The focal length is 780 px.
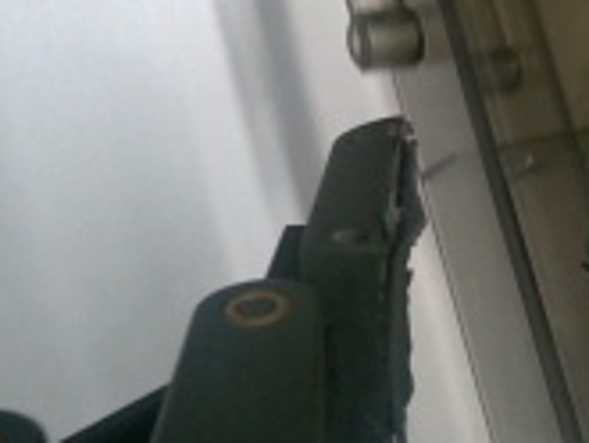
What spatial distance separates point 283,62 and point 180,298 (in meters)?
0.06

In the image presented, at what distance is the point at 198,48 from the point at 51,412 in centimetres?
8.3

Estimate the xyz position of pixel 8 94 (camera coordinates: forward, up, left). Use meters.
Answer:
(0.177, 0.028, 0.060)

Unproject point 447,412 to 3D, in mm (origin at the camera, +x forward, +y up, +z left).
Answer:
(182, -44, -36)

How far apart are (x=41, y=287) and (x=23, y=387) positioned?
0.02m

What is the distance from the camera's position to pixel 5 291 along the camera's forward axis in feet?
0.56

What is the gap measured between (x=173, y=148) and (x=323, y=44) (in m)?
0.04

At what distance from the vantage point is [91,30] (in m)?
0.18

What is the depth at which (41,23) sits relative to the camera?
18.0 cm

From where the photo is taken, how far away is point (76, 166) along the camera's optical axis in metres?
0.18

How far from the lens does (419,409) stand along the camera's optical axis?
0.596ft

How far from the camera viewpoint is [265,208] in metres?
0.18

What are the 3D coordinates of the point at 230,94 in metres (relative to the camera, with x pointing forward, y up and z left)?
(0.185, 0.030, 0.014)

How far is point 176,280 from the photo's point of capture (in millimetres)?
177

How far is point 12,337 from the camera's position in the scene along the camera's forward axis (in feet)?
0.56

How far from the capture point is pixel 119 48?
0.18m

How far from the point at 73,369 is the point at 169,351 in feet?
0.06
